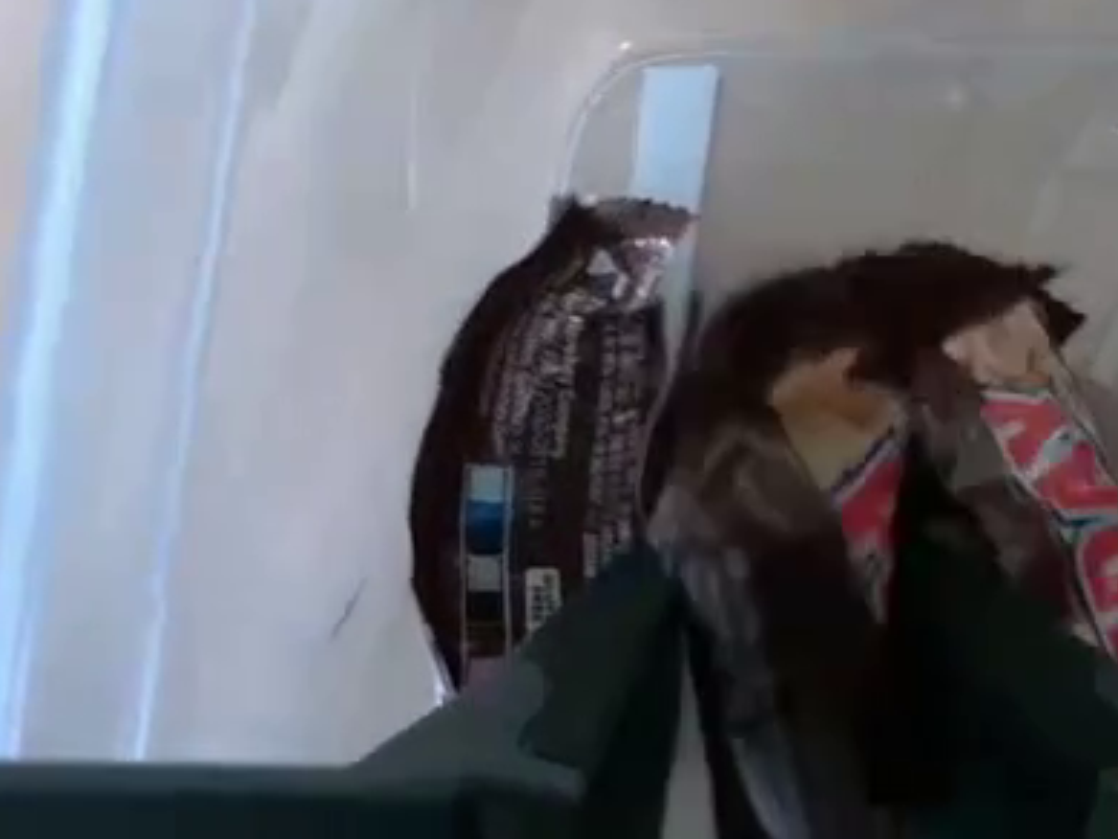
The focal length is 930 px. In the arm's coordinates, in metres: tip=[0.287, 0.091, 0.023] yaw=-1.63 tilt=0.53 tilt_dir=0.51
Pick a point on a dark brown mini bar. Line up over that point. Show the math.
Dark brown mini bar: pixel (869, 435)
Where the gripper would land: (774, 579)
Error right in the image ≈ 0.013 m
Error up in the image ≈ 0.016 m
Image right, in the arm's axes = (cos(yaw), sin(yaw)) = (cos(-1.63), sin(-1.63)) = (-0.059, -0.998)
Image up, in the arm's axes = (-sin(yaw), cos(yaw)) = (0.998, -0.059)
Move = error right × image right + error up × image up = 0.013 × (-0.059, -0.998) + 0.016 × (0.998, -0.059) = (0.015, -0.014) m
Goal = tip + move = (0.287, 0.091) + (0.015, -0.014) = (0.302, 0.077) m
Length of the move = √(0.015² + (-0.014)²) = 0.021 m
Already lined up (within 0.02 m)? 0.021 ≥ 0.02, so no
